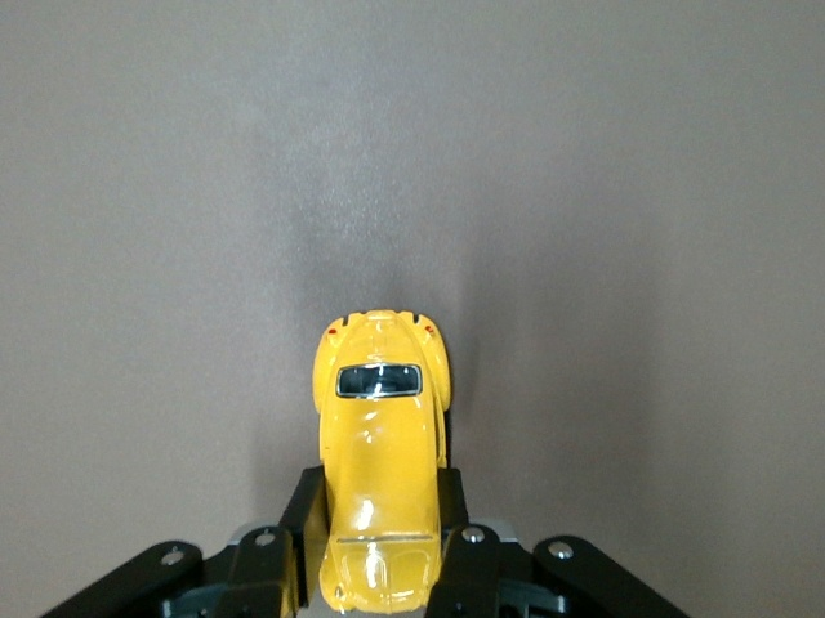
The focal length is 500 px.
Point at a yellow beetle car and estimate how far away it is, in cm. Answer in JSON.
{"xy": [382, 475], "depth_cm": 15.1}
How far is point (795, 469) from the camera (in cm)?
18.4
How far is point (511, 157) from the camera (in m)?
0.178
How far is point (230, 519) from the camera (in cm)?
18.6
